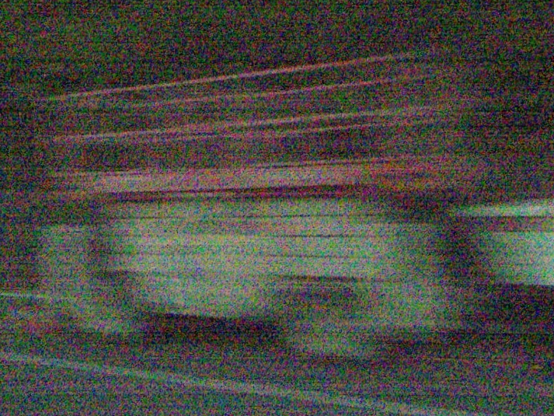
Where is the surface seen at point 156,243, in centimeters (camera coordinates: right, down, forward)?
(-140, 40, 876)

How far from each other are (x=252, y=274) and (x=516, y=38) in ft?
19.4

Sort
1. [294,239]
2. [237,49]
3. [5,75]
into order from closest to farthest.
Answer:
[294,239] < [237,49] < [5,75]

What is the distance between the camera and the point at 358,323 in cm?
751

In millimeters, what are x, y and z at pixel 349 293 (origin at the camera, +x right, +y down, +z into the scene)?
(708, 813, 7589)

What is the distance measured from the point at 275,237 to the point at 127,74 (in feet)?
24.0

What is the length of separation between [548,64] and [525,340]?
4.29m

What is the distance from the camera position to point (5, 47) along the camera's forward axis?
19167 millimetres

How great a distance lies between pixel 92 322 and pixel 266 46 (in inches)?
225

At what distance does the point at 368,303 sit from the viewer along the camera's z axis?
763cm

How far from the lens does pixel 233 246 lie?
27.0ft

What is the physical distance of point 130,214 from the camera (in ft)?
31.3

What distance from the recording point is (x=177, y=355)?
8.25 meters

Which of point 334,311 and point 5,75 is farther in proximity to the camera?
point 5,75

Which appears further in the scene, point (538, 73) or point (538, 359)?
point (538, 73)

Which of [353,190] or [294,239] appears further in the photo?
[294,239]

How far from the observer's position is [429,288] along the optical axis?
883 centimetres

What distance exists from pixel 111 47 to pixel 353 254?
1037 cm

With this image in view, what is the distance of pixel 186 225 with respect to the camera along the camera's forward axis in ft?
28.3

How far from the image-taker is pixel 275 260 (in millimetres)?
8605

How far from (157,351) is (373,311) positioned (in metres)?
2.52

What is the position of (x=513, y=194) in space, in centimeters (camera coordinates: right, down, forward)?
(290, -16, 949)

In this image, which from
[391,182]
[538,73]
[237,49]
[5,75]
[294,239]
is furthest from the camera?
[5,75]
